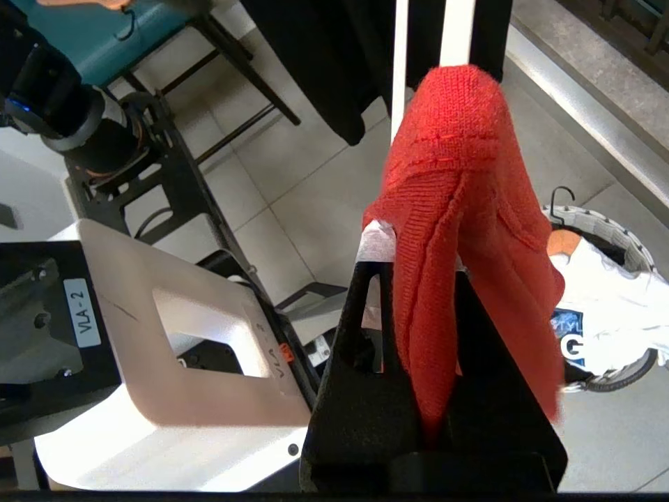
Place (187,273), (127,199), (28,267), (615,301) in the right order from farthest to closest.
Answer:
(615,301)
(127,199)
(187,273)
(28,267)

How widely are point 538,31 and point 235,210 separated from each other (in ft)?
3.43

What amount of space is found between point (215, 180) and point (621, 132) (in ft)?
4.11

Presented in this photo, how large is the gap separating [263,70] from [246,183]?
1.435ft

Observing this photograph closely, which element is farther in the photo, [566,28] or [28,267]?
[566,28]

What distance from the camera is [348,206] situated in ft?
4.60

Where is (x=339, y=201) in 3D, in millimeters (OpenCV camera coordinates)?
(16, -154, 1421)

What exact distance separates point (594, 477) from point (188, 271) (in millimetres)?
1071

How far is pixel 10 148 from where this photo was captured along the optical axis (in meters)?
1.62

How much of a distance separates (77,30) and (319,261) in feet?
2.90

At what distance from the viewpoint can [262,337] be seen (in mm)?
454

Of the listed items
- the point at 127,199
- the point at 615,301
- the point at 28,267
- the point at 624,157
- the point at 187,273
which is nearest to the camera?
the point at 28,267

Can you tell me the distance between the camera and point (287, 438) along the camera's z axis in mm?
423

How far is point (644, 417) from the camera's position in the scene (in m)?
0.99

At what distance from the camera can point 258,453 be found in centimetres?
42.1

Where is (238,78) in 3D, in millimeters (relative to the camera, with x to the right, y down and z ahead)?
(-351, -635, 1702)

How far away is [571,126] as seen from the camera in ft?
3.92

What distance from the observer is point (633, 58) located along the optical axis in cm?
94.8

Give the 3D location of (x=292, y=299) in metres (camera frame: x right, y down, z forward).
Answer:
(-0.105, 0.123, 1.153)

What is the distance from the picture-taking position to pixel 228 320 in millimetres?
417

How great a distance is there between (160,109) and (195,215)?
183 mm

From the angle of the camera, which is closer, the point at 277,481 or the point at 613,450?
the point at 277,481

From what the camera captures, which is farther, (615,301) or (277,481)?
(615,301)
